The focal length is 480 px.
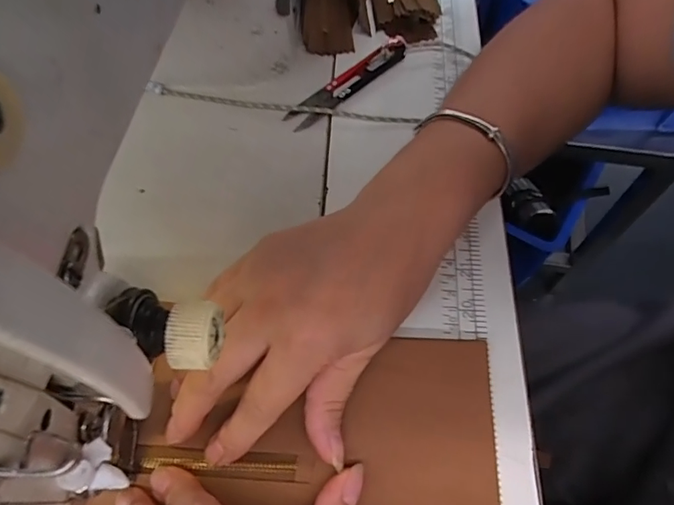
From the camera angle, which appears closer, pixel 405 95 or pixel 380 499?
pixel 380 499

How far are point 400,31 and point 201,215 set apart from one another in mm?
207

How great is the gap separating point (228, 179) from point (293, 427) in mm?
168

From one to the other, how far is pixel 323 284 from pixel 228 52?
0.20 meters

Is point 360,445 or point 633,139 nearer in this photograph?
point 360,445

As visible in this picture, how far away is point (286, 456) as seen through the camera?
0.24 m

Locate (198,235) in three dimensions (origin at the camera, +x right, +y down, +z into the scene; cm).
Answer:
(-8.7, -1.1, 30.4)

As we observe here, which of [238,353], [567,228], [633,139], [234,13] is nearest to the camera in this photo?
[238,353]

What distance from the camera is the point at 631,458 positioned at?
382 mm

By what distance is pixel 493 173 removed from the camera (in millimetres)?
258

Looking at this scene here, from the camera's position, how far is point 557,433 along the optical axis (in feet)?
1.30

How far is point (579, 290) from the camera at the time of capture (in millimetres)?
1192

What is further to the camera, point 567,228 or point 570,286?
point 570,286

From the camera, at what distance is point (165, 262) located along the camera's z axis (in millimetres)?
291

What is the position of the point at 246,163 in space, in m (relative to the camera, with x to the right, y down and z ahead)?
(-0.062, -0.061, 0.328)

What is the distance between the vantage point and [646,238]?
3.474 feet

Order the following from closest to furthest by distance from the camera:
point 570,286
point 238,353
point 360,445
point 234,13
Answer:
point 238,353, point 360,445, point 234,13, point 570,286

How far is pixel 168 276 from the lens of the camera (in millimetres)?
285

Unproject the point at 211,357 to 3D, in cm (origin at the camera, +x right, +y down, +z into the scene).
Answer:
(-3.5, 2.9, 13.6)

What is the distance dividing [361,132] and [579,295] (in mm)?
1058

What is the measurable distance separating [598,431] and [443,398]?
224 millimetres

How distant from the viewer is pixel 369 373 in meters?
0.25

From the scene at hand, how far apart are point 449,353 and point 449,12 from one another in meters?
0.28
